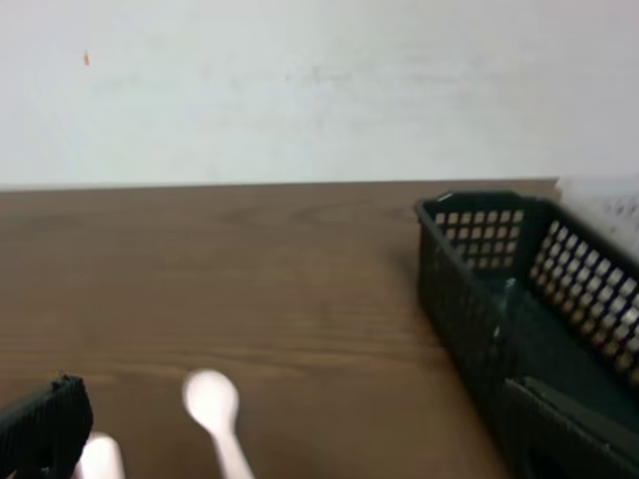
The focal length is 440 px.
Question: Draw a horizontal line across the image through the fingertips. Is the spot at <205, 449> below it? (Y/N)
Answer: Y.

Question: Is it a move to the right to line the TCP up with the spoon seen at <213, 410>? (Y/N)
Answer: N

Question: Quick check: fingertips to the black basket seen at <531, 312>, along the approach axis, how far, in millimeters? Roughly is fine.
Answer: About 243 mm.

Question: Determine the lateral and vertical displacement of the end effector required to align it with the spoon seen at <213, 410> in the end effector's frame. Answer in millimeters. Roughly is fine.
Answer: The alignment correction needed for the spoon seen at <213, 410> in the end effector's frame is 49 mm to the left and 153 mm down.

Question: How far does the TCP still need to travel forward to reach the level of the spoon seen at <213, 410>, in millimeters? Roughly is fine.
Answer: I'd say 141 mm.

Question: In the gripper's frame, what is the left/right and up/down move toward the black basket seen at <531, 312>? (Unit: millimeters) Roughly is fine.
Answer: Go 208 mm to the right and 146 mm down.

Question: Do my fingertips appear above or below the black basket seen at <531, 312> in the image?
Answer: The fingertips appear below the black basket seen at <531, 312> in the image.

